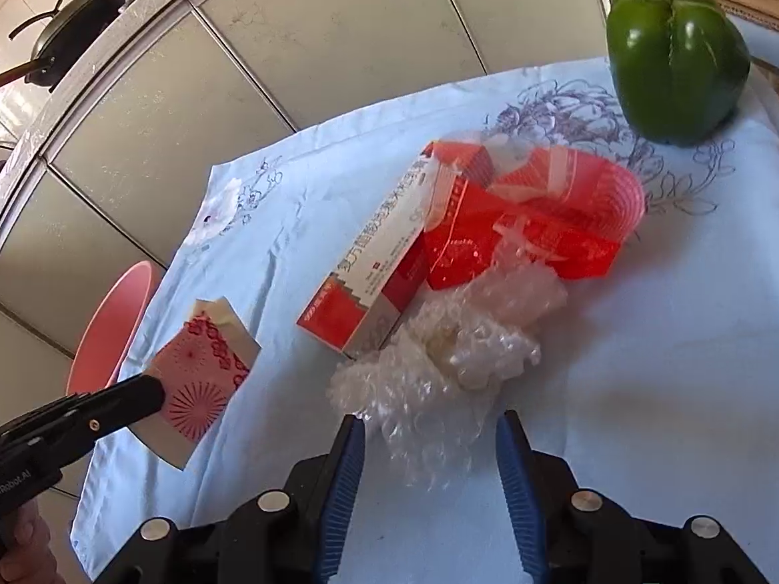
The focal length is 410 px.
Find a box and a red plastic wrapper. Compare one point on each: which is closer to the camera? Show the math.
Box: pixel (362, 298), depth ≈ 19.2 cm
Red plastic wrapper: pixel (569, 208), depth ≈ 15.1 cm
Compare the depths: 15.1 < 19.2
Closer: red plastic wrapper
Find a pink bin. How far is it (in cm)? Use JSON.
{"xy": [111, 331], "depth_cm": 45.0}
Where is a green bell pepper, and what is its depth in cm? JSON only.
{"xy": [677, 57], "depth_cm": 13.1}
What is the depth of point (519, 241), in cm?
16.3
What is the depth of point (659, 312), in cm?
14.7
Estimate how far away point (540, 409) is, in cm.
15.1
